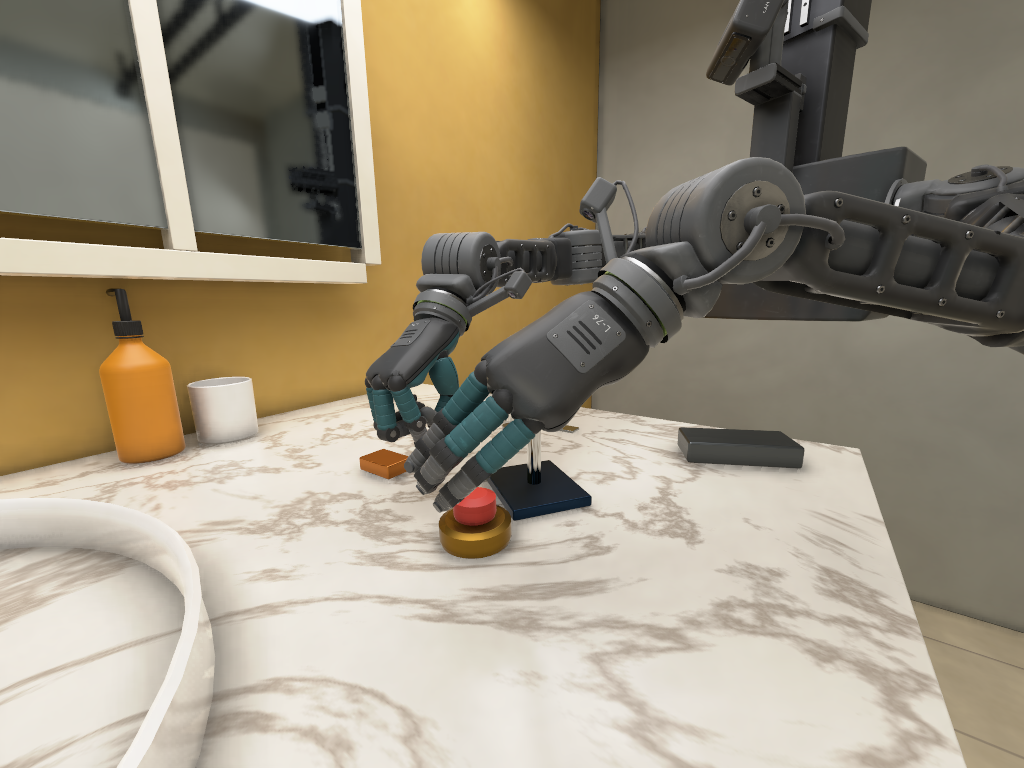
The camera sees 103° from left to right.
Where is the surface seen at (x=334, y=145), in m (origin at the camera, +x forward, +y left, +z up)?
(0.780, 0.341, 0.458)

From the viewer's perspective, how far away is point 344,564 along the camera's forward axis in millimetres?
348

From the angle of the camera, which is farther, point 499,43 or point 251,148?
point 499,43

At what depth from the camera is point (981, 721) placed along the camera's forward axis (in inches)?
41.81

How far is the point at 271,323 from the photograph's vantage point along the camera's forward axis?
0.801 meters

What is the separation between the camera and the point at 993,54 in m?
1.167

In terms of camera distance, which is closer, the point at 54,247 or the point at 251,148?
the point at 54,247

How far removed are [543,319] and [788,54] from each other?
0.841 meters

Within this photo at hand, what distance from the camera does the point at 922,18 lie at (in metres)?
1.232

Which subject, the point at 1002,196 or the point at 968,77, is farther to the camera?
the point at 968,77

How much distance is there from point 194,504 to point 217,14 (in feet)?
2.352

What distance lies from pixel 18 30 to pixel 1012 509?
96.91 inches

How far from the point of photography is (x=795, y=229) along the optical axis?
0.240 metres

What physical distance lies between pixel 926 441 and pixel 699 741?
1778mm

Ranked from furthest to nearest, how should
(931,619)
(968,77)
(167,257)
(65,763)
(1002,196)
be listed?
1. (931,619)
2. (968,77)
3. (167,257)
4. (1002,196)
5. (65,763)

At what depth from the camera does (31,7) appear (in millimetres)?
473

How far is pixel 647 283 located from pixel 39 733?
411 mm

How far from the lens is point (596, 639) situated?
0.267 m

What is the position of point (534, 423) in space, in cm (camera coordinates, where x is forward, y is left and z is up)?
(23.7, -1.3, -2.3)

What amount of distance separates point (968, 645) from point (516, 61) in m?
2.371

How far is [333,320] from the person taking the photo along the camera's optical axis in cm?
90.5

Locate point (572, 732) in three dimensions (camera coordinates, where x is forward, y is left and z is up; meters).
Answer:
(0.210, -0.031, -0.180)

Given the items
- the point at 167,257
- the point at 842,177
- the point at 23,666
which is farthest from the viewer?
the point at 842,177
